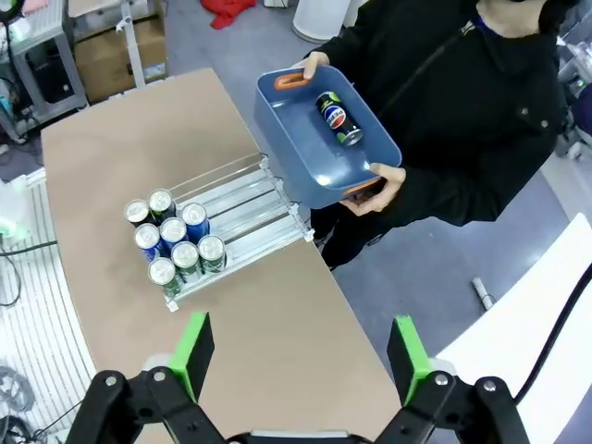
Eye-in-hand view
The surface at 506,329 is at a depth of 83.0 cm.
The picture puts the surface at 477,294 at a depth of 187.7 cm.
The depth of the surface at 561,97 is 42.6 cm.
The camera is separated from the surface at 38,406 by 62.4 cm.
The extra depth of the surface at 439,294 over the surface at 490,70 is 137.1 cm.
From where the picture was taken, the surface at 218,25 is about 228.6 cm away.
The direct distance between the surface at 477,294 and the surface at 490,70 works out to 177.8 cm.
